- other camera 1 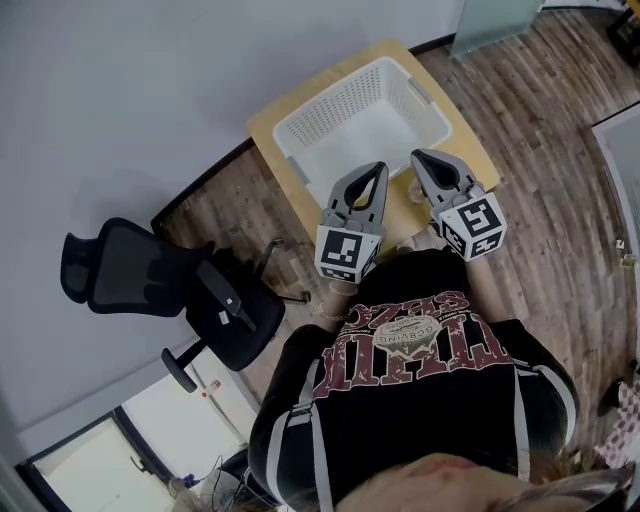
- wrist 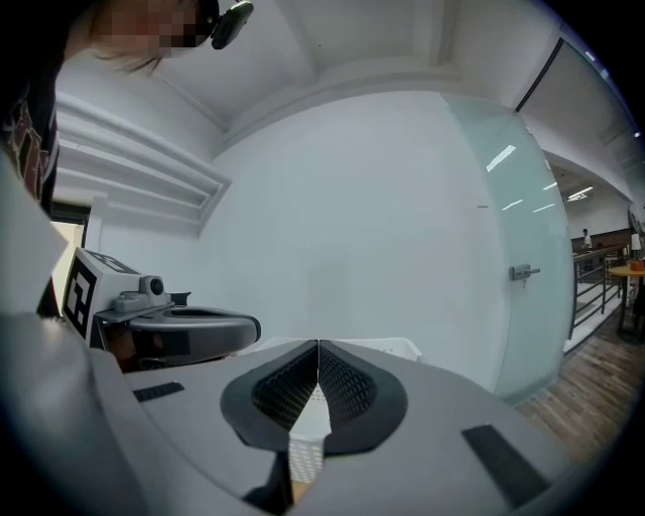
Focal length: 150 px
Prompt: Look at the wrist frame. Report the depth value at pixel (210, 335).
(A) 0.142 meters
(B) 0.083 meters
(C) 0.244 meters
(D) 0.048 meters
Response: B

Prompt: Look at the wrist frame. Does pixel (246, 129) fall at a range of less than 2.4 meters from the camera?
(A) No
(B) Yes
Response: B

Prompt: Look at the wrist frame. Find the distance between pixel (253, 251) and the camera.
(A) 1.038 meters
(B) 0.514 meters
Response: A

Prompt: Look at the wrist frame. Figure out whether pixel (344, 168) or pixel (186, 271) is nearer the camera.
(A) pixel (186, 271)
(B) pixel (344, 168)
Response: B

